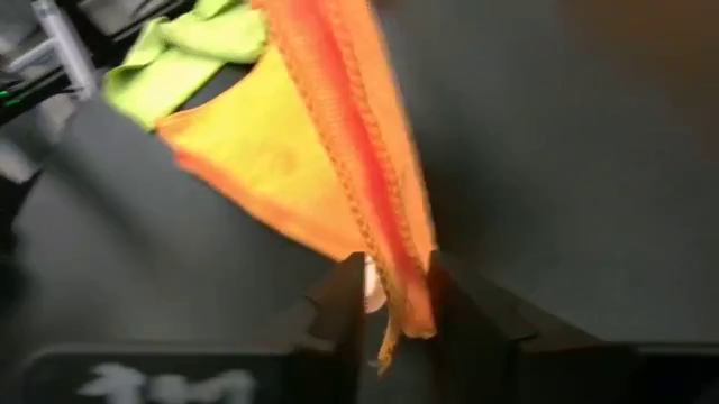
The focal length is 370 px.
how far the spot at [657, 209] from the spot at [508, 62]
A. 1.8 inches B. 2.9 inches C. 4.7 inches D. 7.6 inches
Answer: C.
Guess how far the spot at [508, 62] is from the lens.
A. 15.6 inches B. 8.5 inches
Answer: B.
Depth-wise, the spot at [105, 196] or the spot at [209, 210]: which comes first?
A. the spot at [209, 210] B. the spot at [105, 196]
Answer: A.
How far is the spot at [578, 134] from me, looking through this camera?
A. 13.7 inches B. 6.7 inches C. 3.3 inches
Answer: B.
Say whether the spot at [639, 159] is located less than 2.5 inches from the camera that shot this.
A. Yes B. No
Answer: B.
The spot at [105, 196] is how far from the spot at [639, 159]?
A. 7.6 inches B. 3.9 inches C. 14.8 inches
Answer: C.
